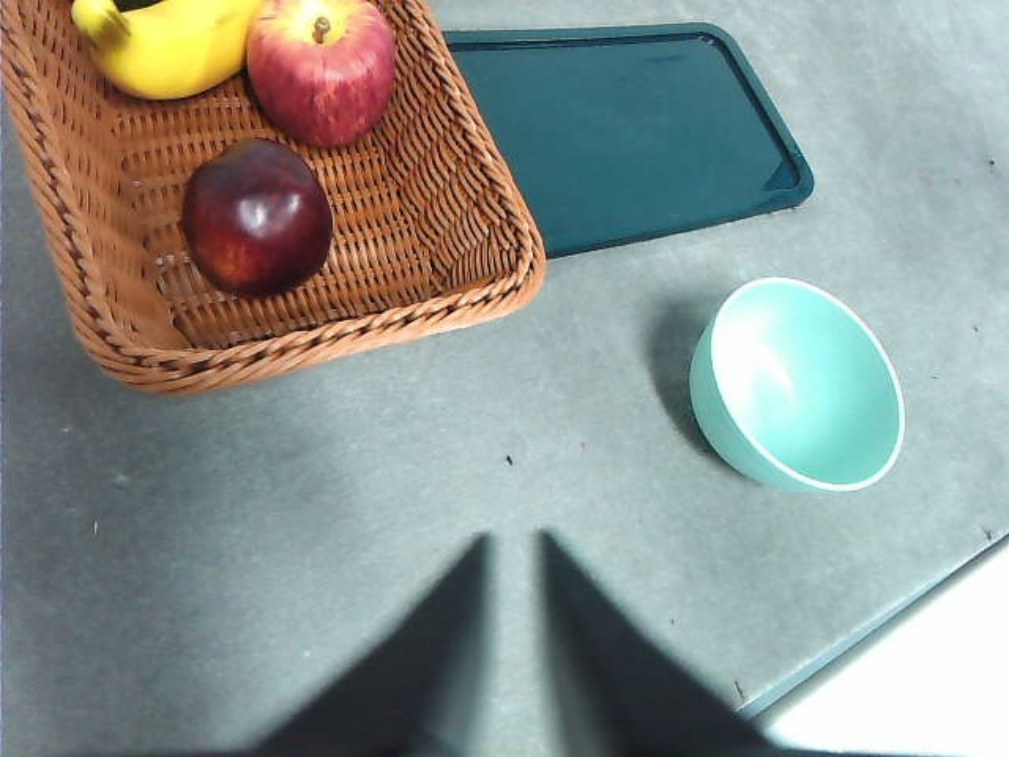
**Question:** Not the pixel distance, the real one: how far is the pale green bowl at column 796, row 401 from the red apple at column 320, row 55? (Unit: inches) Digits only.
**Answer:** 12.8

**Question:** Not the pixel distance, the real one: how far is the banana at column 169, row 48 from the wicker basket at column 435, row 251? (Unit: inches) Digits only.
**Answer:** 5.8

**Question:** Edge to edge, how wide is the pale green bowl? (Unit: inches) Digits only.
**Answer:** 4.8

**Question:** quick check: the red apple at column 320, row 55 or the pale green bowl closer to cam?
**Answer:** red apple

